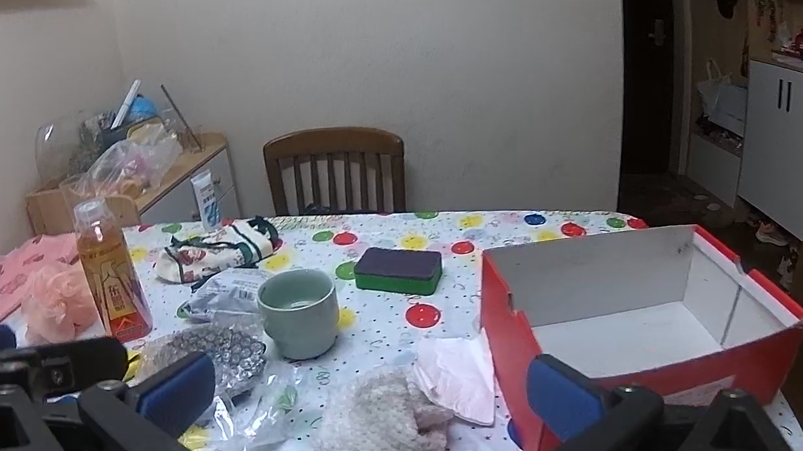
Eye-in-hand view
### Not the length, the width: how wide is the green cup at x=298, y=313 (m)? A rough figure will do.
0.08 metres

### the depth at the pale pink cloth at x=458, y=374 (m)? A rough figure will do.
0.44 metres

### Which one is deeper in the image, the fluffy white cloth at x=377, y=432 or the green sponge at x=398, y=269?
The green sponge

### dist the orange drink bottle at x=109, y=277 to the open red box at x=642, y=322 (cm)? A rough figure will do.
62 centimetres

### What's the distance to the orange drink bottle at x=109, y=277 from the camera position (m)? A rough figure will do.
0.51 metres

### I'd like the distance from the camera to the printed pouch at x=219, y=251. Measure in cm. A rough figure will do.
70 centimetres

